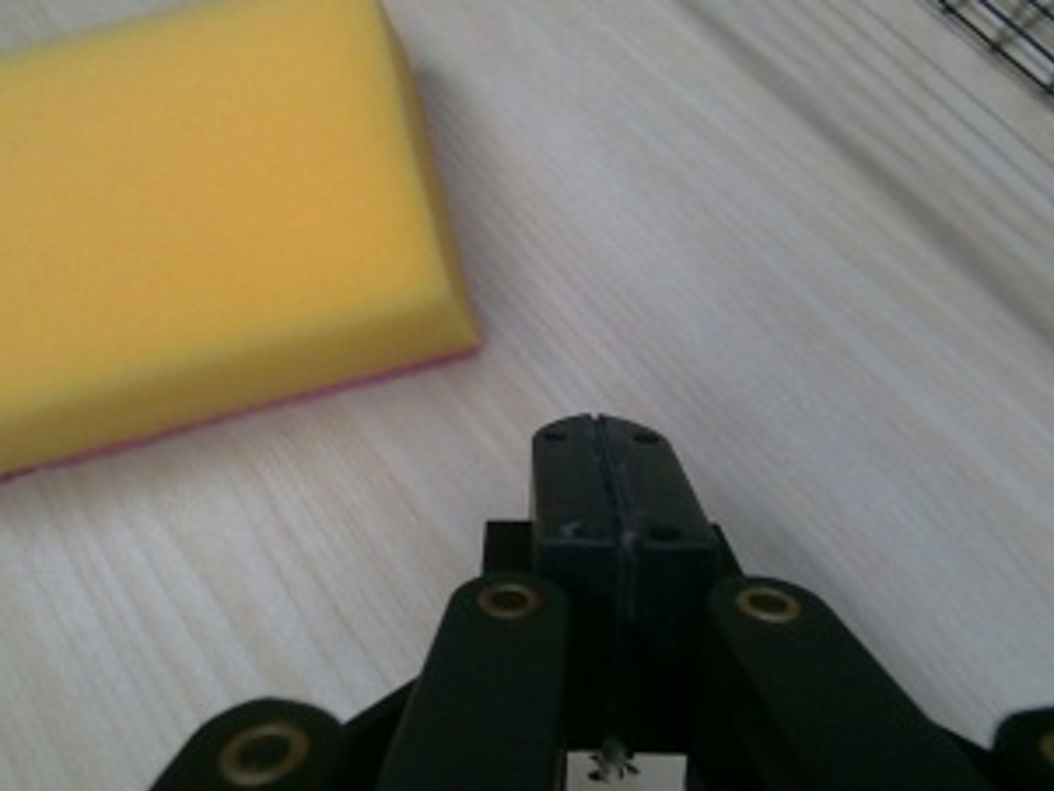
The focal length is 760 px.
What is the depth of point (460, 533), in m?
0.139
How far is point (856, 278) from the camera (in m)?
0.145
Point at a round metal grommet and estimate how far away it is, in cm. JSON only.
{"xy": [264, 754], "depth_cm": 5.7}
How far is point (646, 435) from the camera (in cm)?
10.2
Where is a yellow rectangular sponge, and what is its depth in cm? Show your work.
Pixel: (117, 239)
Opposite edges: (42, 48), (141, 434)
Size in the image = √((141 - 42)² + (434 - 48)²) = 398 px
True size ≈ 7.1 cm
Depth = focal length × true size / size in the image = 760 × 7.1 / 398 = 13.6 cm
